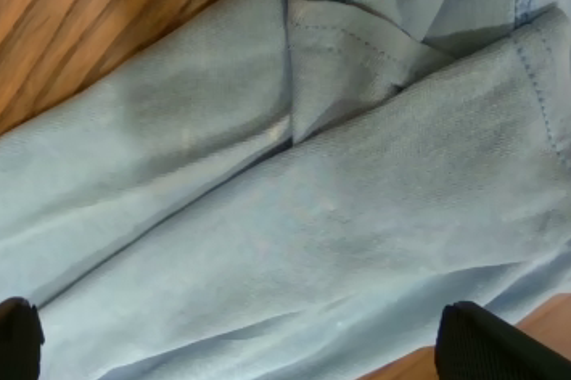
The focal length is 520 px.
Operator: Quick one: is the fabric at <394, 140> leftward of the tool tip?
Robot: No.
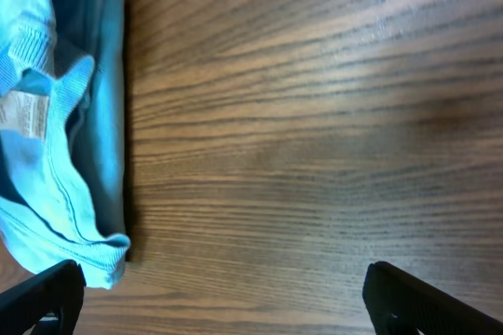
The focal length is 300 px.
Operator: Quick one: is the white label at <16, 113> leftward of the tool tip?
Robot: Yes.
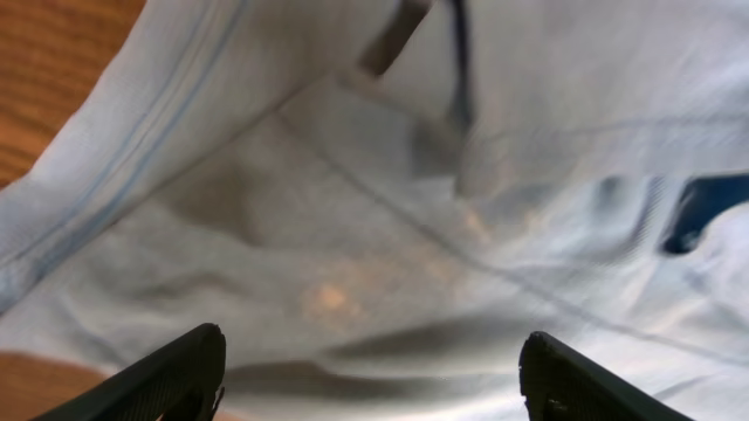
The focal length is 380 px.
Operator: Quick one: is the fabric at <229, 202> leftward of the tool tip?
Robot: Yes.
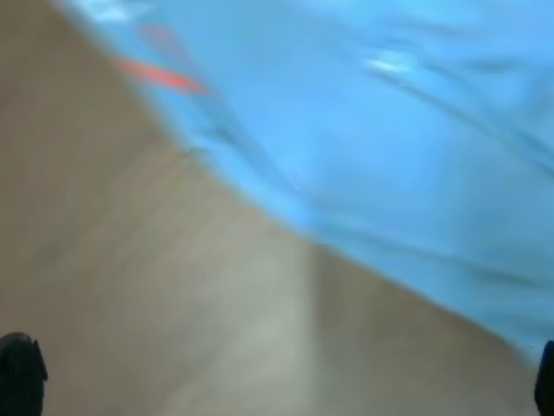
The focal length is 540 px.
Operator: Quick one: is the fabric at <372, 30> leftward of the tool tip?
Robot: No.
